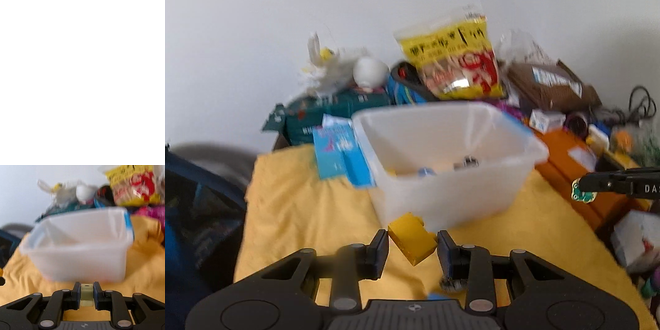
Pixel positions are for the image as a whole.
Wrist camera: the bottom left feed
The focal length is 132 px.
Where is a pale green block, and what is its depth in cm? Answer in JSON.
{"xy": [86, 294], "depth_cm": 12.0}
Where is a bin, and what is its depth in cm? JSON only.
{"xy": [74, 259], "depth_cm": 29.2}
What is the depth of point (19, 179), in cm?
71.0
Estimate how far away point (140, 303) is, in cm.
7.5
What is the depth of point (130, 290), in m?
0.31
